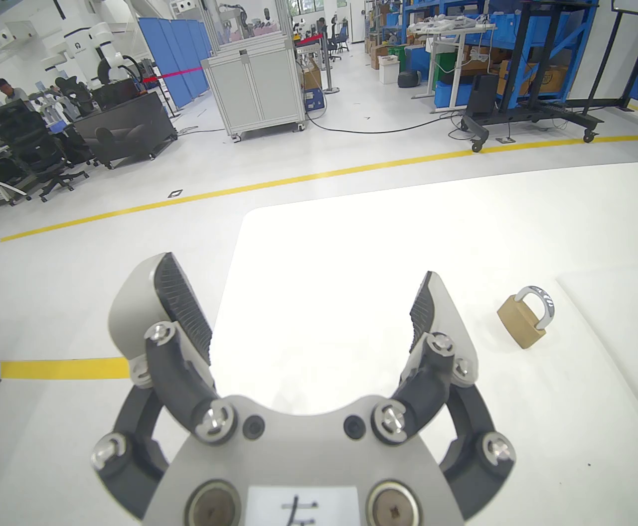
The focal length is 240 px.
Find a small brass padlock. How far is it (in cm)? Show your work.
Pixel: (520, 322)
Edge pixels: (515, 294), (544, 335)
Apparent span = √((544 − 515)² + (335 − 294)²) = 50 px
Actual span ≈ 4.4 cm
Distance = focal length × actual span ÷ apparent span = 240 × 4.4 ÷ 50 = 21.1 cm
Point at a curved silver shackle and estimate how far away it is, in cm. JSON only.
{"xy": [543, 297], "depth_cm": 19.6}
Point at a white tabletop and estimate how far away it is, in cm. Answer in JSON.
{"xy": [349, 248], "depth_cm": 36.1}
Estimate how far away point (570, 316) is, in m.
0.237
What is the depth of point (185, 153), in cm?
291.2
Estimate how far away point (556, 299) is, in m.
0.253
